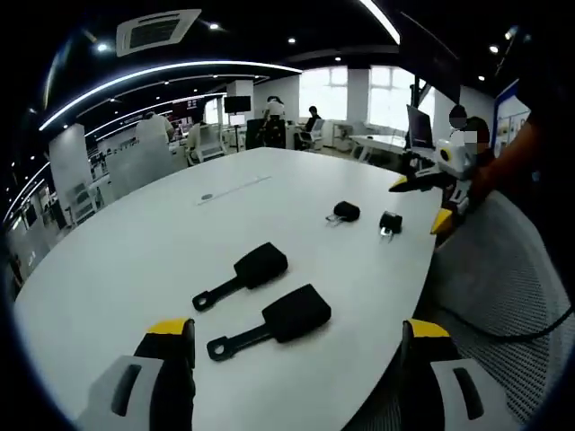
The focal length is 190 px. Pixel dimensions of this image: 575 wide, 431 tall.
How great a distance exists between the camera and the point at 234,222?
40.8 cm

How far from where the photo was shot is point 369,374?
6.06 inches

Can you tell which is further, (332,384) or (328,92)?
(328,92)

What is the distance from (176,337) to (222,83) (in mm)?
7297

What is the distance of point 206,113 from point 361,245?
7.327m

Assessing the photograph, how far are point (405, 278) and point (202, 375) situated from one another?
320 millimetres

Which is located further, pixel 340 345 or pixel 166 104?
pixel 166 104

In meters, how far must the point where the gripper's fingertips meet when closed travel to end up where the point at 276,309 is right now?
0.103

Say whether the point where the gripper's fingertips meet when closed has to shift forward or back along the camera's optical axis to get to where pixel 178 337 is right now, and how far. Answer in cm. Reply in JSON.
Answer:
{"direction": "back", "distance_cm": 4.7}

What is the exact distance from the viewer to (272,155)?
97.7 centimetres

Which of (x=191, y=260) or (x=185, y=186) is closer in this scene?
(x=191, y=260)

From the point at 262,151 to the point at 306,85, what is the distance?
4.942 m

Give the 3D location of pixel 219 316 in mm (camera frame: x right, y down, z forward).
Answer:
(-103, 119, 222)

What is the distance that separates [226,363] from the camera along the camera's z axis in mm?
169

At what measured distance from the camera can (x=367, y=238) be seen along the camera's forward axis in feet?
1.168

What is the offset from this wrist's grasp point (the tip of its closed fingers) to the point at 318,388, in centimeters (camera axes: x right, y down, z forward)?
(2.0, 11.1, 3.2)

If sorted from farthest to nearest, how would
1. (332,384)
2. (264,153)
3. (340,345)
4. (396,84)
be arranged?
(396,84) → (264,153) → (340,345) → (332,384)

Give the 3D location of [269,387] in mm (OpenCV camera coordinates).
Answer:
(-28, 169, 149)

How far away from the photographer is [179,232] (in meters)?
0.376

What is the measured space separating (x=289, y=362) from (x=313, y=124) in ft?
14.813

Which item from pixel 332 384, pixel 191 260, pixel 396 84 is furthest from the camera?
pixel 396 84

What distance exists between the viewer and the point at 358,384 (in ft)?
0.478

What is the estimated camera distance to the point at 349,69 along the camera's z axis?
11.251 feet

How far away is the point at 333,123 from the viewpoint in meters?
4.150

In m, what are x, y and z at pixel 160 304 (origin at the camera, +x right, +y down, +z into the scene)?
(-0.211, 0.119, 0.223)

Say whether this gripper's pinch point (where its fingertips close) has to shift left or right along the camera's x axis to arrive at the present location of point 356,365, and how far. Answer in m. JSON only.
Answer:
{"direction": "right", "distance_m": 0.064}

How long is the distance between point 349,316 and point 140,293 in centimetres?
33.6
